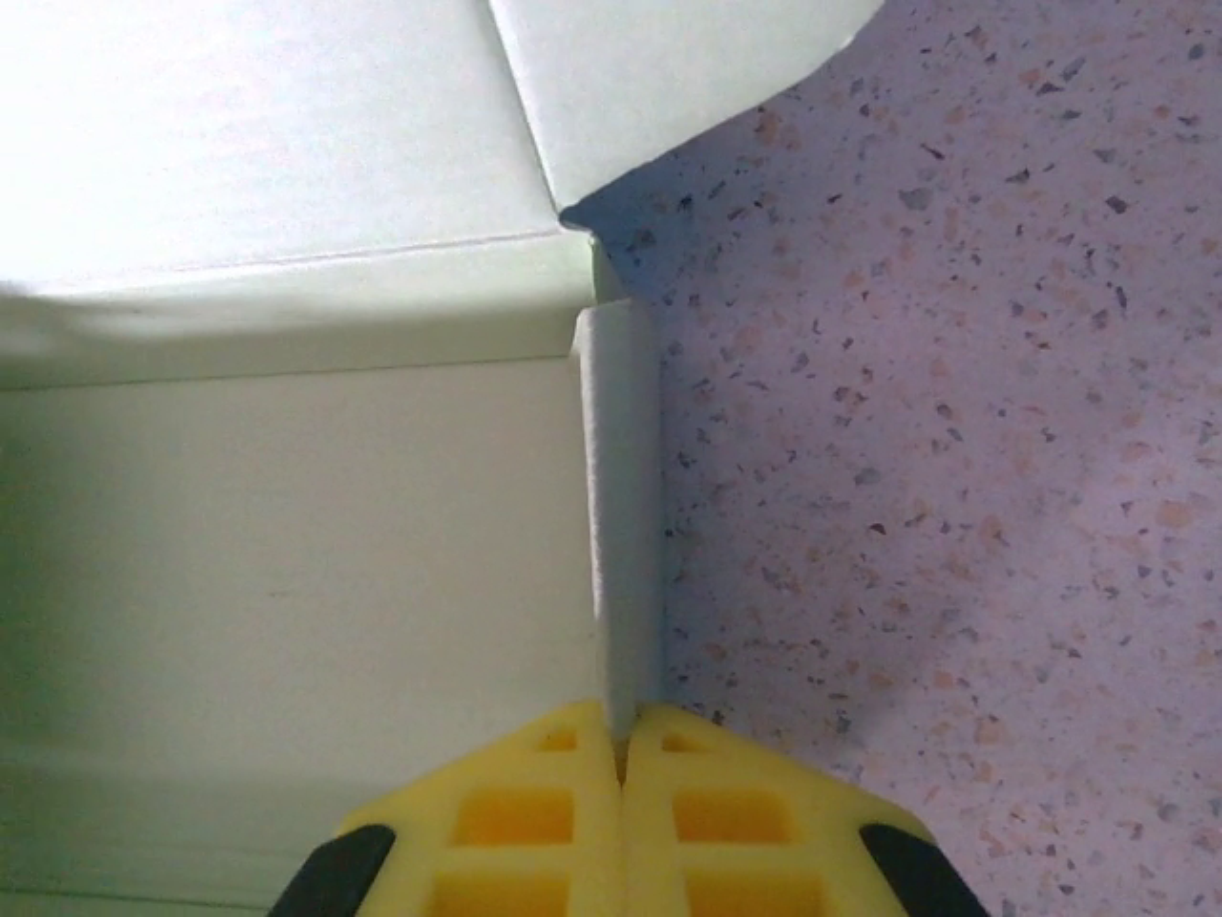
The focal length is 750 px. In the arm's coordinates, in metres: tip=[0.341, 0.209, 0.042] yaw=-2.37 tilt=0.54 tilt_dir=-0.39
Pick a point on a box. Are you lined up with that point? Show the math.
Box: at (329, 400)
Where the gripper would land: (668, 682)
Offset right in the image ≈ -0.060 m
Offset up in the image ≈ 0.047 m
Image right, in the arm's axes = (cos(yaw), sin(yaw)) = (cos(-2.37), sin(-2.37)) = (-0.717, -0.697)
Image up, in the arm's axes = (-sin(yaw), cos(yaw)) = (0.697, -0.717)
Move = offset right * image right + offset up * image up = -0.060 * (-0.717, -0.697) + 0.047 * (0.697, -0.717) = (0.076, 0.008) m
Target = tip + move = (0.341, 0.209) + (0.076, 0.008) = (0.417, 0.217) m
Length of the move = sqrt(0.076^2 + 0.008^2) = 0.076 m
Lined up (within 0.02 m)? 0.076 >= 0.02, so no
